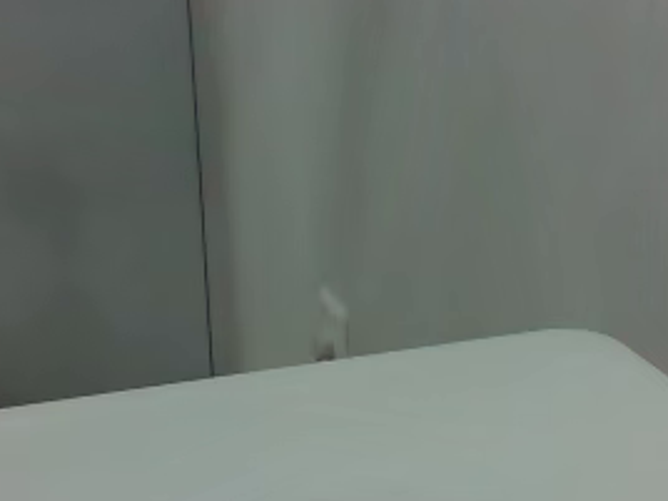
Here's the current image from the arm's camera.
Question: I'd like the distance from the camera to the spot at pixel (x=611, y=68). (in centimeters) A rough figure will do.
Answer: 83 cm.

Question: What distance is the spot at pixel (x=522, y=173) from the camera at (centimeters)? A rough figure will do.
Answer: 96 cm.

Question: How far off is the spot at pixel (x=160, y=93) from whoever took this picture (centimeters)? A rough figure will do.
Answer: 187 cm.

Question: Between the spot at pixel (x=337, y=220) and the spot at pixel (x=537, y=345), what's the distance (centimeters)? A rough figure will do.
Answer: 58 cm.

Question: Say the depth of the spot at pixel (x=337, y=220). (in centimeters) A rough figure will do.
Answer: 136 cm.

